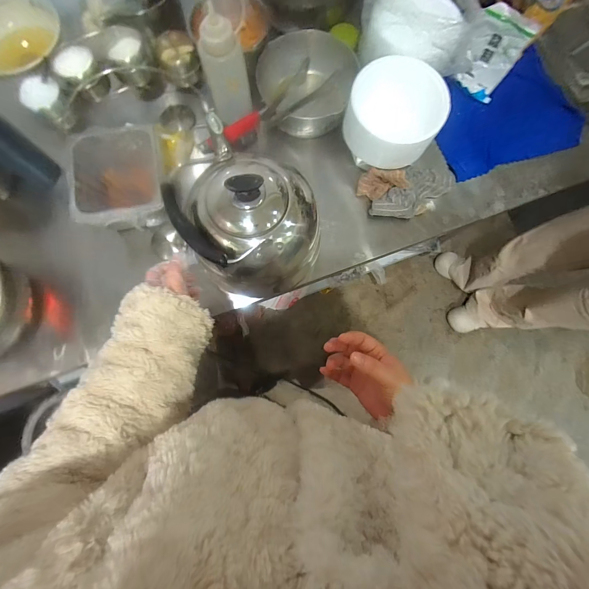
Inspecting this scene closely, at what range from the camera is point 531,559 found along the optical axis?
10.8 centimetres

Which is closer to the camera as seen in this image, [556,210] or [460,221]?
[460,221]

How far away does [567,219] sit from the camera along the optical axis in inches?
33.57

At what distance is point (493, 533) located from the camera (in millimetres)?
117

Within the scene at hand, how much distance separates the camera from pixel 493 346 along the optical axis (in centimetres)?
135.6

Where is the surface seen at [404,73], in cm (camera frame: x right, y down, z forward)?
(19.0, -38.0, 52.2)

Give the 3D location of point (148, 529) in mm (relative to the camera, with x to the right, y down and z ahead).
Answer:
(-76, 122, 157)

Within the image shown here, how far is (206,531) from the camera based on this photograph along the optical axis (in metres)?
0.16

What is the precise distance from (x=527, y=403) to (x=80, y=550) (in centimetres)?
168.4

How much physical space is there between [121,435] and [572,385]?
5.852ft

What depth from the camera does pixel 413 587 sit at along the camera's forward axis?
0.390 ft

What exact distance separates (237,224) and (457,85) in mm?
626

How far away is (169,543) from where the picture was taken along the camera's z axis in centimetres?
15.2

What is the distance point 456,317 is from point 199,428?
55.38 inches

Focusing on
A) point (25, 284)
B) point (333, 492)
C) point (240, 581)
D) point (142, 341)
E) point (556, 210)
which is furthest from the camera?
point (556, 210)

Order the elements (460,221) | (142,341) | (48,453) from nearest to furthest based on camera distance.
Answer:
(48,453)
(142,341)
(460,221)

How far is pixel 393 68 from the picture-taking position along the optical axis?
0.52 m

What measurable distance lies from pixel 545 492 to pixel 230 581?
14.9 centimetres

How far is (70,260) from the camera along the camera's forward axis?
2.228 ft

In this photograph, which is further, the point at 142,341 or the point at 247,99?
the point at 247,99

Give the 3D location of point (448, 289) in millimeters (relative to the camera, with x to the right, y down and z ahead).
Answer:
(706, -22, 1389)

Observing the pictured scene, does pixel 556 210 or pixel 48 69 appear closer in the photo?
pixel 48 69

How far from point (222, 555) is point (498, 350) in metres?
1.54
